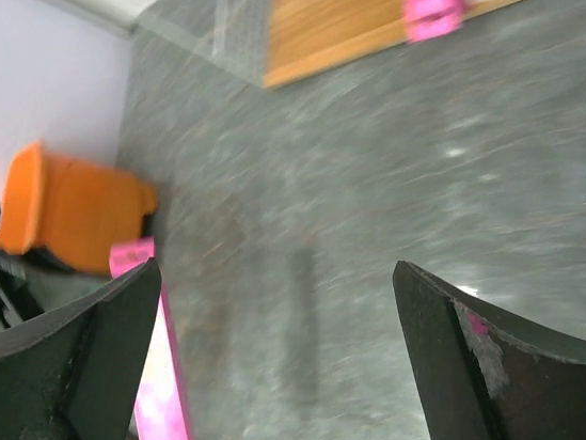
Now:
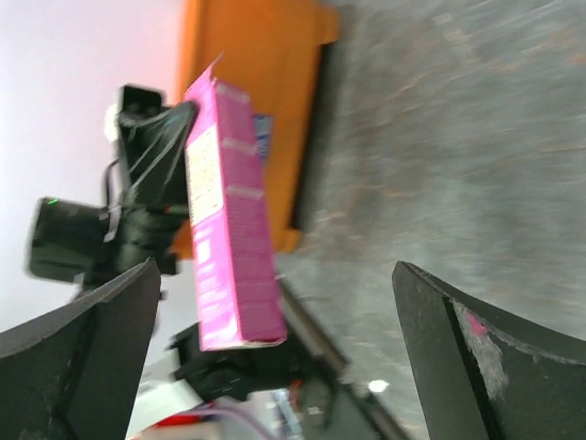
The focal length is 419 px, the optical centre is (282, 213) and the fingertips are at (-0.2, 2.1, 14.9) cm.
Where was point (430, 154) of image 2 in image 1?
[233, 296]
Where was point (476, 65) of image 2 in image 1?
[254, 239]
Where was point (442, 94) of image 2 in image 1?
[235, 256]
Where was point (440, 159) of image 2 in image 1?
[240, 299]
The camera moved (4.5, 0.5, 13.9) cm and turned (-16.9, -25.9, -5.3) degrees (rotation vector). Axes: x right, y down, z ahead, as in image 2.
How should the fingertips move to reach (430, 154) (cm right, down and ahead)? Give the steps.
In image 1: (233, 296)
Lens distortion: small, but the parallax is too slight for a reliable depth
Estimated depth ≈ 33.7 cm
Right of the camera = (x - centre x) * depth / focal length = (430 - 282) * 33.7 / 419 = 11.9 cm
Down from the camera = (y - centre y) * depth / focal length = (154 - 213) * 33.7 / 419 = -4.7 cm
Offset = (right, down, depth) - fingertips = (11.9, -4.7, 33.7) - (-0.2, 2.1, 14.9) = (12.1, -6.8, 18.8) cm
Between the fingers? no
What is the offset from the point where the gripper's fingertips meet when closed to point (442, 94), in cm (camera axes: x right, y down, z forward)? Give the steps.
In image 1: (235, 256)
Lens distortion: small
Without the rotation = (235, 256) rotated by (16.9, 25.9, 5.3) degrees = (434, 133)
Shift in y = 133 - 94 = 39 px
Pixels from centre = 133 - 213 = -80 px
Depth = (focal length * move down - pixels from centre * move ahead) / shift = (419 * 0.5 - (-80) * 13.9) / 39 = (209.5 - (-1112)) / 39 = 1321.5 / 39 = 33.9 cm
Right of the camera ≈ 13.1 cm
Down from the camera ≈ -9.7 cm
Offset = (right, down, depth) - fingertips = (13.1, -9.7, 33.9) - (-0.2, 2.1, 14.9) = (13.3, -11.8, 19.0) cm
Between the fingers? no
